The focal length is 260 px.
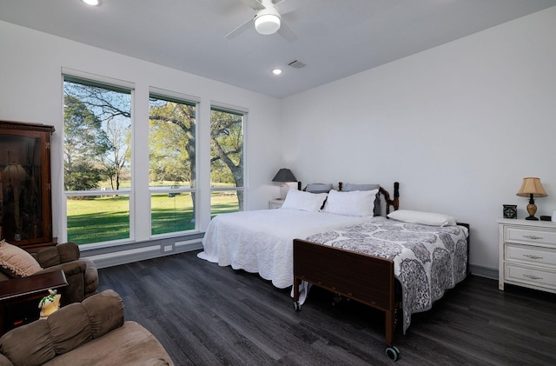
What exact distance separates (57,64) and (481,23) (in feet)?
17.1

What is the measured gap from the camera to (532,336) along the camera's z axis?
2.00 m

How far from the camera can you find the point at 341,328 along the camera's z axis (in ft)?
7.04

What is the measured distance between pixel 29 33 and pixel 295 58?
10.9 ft

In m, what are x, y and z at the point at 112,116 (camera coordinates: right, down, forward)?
(-2.46, -0.98, 3.81)

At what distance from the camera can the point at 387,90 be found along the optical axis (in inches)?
160

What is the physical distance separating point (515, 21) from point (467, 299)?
3165 millimetres

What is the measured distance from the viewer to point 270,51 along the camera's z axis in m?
3.62

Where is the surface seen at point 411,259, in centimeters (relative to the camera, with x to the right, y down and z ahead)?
(105, 60, 202)

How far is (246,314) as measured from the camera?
2.39 metres

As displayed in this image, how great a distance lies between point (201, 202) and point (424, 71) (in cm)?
409

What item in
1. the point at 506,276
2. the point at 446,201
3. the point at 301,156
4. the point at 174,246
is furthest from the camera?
the point at 301,156

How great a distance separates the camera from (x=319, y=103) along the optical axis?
5.07m

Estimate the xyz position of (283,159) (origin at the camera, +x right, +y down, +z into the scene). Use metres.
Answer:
(0.13, -0.53, 5.85)

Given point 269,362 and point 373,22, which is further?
point 373,22

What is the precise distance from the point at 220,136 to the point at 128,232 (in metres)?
2.30

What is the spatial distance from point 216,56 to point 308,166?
264cm

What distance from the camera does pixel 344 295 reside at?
2.12 metres

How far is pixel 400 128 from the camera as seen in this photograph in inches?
155

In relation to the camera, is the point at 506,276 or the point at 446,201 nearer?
the point at 506,276

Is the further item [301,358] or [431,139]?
[431,139]

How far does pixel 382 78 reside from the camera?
4.12 metres

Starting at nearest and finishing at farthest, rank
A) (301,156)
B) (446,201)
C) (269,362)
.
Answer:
(269,362), (446,201), (301,156)
